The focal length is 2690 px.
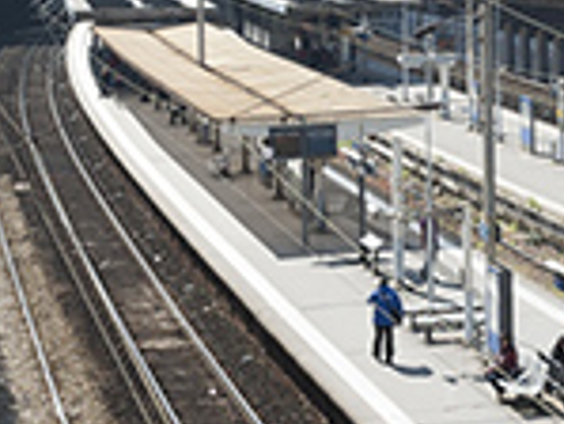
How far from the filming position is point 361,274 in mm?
37032

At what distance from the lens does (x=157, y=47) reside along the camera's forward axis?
64524mm

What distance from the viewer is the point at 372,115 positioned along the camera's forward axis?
4110 cm

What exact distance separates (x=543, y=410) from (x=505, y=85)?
45.3 m

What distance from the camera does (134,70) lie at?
213 ft

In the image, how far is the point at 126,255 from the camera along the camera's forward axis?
133 ft

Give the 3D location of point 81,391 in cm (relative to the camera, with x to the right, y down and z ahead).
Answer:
(-217, 196, 2998)

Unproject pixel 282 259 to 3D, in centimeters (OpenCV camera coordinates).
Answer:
(2, 67, 3859)

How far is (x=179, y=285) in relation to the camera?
3769 centimetres

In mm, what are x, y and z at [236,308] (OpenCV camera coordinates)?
(-569, 1252, 35375)

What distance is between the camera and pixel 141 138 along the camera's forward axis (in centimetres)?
5724

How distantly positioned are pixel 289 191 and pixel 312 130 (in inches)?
166

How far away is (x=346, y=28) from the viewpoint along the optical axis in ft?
255

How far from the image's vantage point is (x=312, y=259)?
38.5 meters
